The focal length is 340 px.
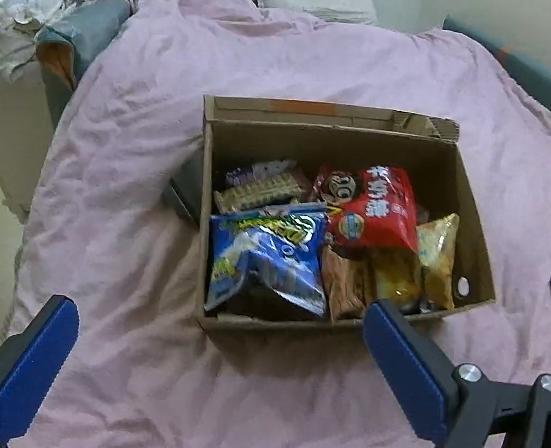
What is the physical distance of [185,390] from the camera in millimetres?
257

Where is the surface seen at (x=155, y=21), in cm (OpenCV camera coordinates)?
(-24.8, -44.5, 60.9)

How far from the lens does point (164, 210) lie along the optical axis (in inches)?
15.66

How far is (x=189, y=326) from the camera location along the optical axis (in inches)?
11.99

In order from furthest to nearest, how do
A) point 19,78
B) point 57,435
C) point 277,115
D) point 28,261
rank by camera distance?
point 19,78
point 277,115
point 28,261
point 57,435

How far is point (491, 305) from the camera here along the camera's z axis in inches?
14.55

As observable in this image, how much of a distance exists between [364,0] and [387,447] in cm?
178.1

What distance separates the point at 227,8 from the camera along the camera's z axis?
86.8 centimetres

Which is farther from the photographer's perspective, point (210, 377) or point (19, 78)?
point (19, 78)

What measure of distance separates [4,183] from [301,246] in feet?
3.16

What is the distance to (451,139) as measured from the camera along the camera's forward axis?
358 mm

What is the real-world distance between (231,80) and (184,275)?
0.46 m

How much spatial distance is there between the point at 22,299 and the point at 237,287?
0.24 metres

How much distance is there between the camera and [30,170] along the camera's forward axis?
0.73 metres

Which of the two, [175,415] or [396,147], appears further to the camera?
[396,147]

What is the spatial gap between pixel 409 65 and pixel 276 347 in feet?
3.17

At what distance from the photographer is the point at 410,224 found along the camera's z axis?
288mm

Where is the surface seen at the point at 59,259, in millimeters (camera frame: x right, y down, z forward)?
(-235, 43, 316)

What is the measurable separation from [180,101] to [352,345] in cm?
45.8

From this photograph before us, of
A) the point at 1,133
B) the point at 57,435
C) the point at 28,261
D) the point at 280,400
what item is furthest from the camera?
the point at 1,133

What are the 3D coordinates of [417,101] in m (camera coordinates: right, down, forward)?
(0.354, -0.285, 0.729)

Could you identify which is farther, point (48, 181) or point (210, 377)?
point (48, 181)

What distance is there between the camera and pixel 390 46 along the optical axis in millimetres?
992
